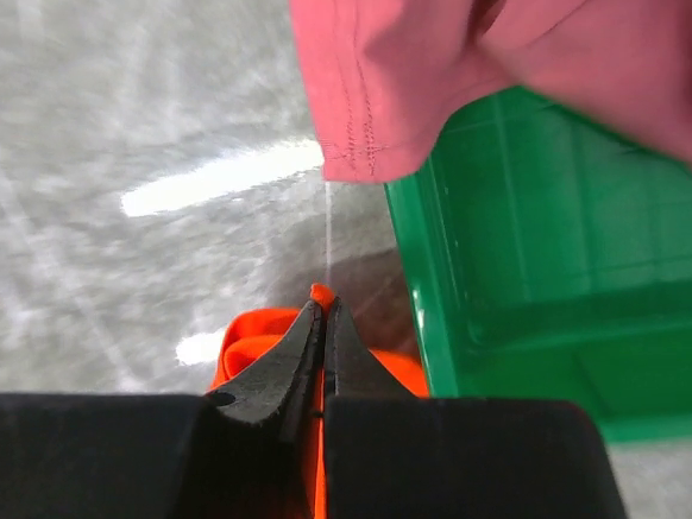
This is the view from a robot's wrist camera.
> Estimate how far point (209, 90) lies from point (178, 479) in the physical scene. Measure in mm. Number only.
215
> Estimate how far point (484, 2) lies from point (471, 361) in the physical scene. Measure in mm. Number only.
152
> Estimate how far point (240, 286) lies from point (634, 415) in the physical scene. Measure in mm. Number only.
183
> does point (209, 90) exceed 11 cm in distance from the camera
yes
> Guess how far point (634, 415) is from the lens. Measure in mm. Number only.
172
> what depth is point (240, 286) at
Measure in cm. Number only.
24.5
